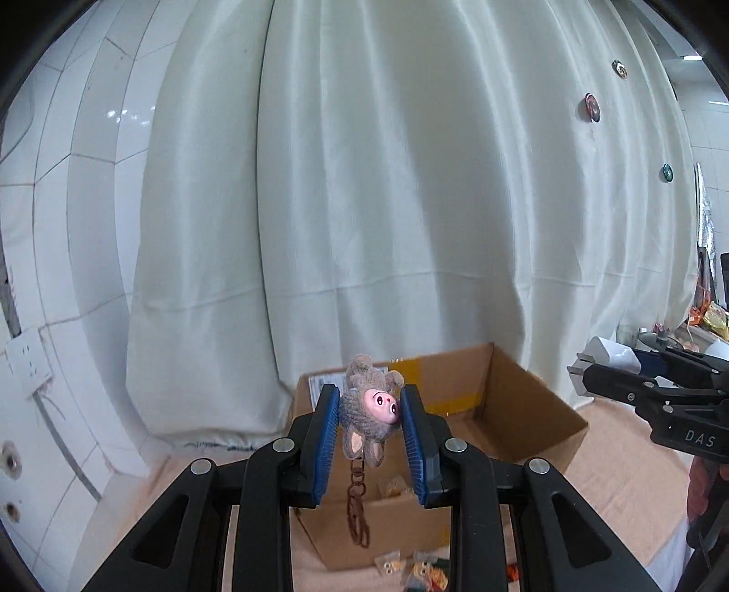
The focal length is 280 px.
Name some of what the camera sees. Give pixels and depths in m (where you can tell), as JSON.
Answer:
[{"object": "tiled wall", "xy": [68, 205]}, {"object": "grey plush keychain", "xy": [371, 410], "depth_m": 0.107}, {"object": "open cardboard box", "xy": [523, 410], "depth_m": 0.374}, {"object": "white curtain", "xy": [387, 182], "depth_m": 0.364}]

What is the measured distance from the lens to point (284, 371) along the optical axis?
0.401 metres

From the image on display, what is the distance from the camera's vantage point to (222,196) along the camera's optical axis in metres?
0.265

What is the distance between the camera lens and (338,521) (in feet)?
0.658

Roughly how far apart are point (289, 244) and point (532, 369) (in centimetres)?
49.5

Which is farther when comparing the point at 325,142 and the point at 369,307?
the point at 369,307

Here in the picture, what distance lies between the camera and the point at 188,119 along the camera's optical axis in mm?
206

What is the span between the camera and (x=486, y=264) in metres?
0.386

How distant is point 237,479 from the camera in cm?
6.4

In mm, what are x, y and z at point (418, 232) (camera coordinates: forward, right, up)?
(405, 73, 128)

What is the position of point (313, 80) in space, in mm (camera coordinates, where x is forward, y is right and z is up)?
(260, -73, 304)

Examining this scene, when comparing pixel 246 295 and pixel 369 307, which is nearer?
pixel 246 295

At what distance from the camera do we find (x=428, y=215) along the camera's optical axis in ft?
1.311

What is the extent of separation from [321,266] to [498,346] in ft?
1.052

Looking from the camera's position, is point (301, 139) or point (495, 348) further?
point (495, 348)

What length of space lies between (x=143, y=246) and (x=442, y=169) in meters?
0.410

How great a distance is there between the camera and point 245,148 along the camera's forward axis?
26.1 centimetres

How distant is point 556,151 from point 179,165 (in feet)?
1.784
